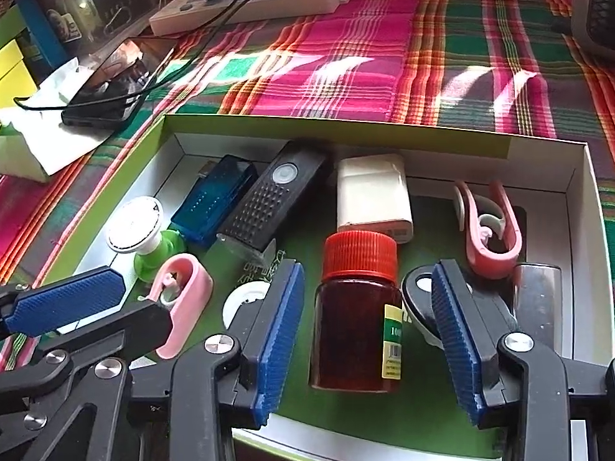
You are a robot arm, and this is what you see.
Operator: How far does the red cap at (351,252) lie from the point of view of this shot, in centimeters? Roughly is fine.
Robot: 13 cm.
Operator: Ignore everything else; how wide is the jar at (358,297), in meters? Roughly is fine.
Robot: 0.03 m.
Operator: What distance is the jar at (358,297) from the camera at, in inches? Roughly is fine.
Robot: 5 in.
